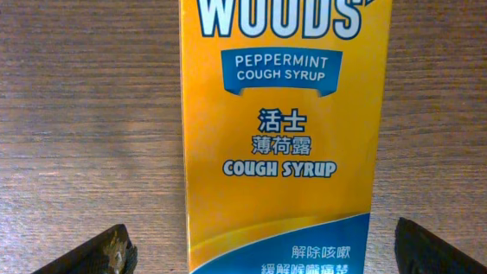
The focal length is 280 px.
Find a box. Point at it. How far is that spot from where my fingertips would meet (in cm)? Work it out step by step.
Where the fingertips would meet: at (250, 240), depth ~ 9.5 cm
Box: at (285, 40), depth ~ 7.3 cm
Ahead = object depth - fingertip depth = 7.3 - 9.5 = -2.2 cm
Right of the fingertips ~ 0.9 cm
Down from the fingertips ~ -6.0 cm
Total distance = sqrt(ahead**2 + right**2 + down**2) = sqrt((-2.2)**2 + 0.9**2 + (-6.0)**2) = 6.5 cm
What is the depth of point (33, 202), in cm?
12.6
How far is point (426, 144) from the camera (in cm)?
12.3
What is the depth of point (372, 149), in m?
0.079
